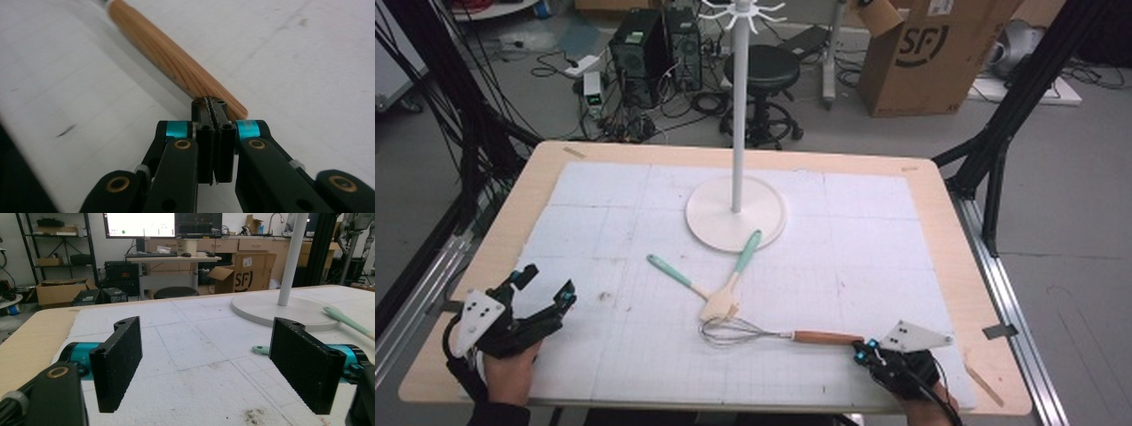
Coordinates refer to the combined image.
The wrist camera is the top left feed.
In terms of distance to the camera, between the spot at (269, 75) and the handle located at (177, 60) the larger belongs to the spot at (269, 75).
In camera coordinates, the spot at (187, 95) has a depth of 0.12 m.
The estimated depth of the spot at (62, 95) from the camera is 0.12 m.
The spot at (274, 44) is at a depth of 0.15 m.
